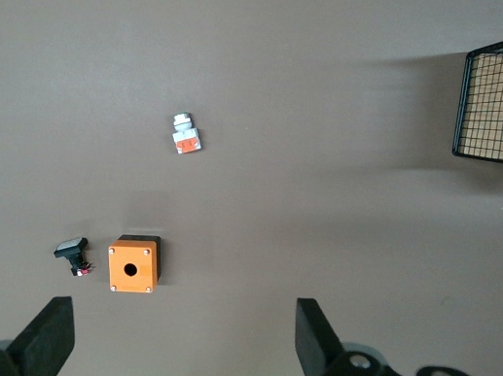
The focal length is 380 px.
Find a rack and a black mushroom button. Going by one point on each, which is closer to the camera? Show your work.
Rack: pixel (487, 100), depth: about 54.9 cm
Black mushroom button: pixel (71, 253), depth: about 64.9 cm
Depths: 54.9 < 64.9
Closer: rack
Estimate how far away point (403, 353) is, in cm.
65.1
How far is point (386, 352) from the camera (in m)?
0.65
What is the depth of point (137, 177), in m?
0.65
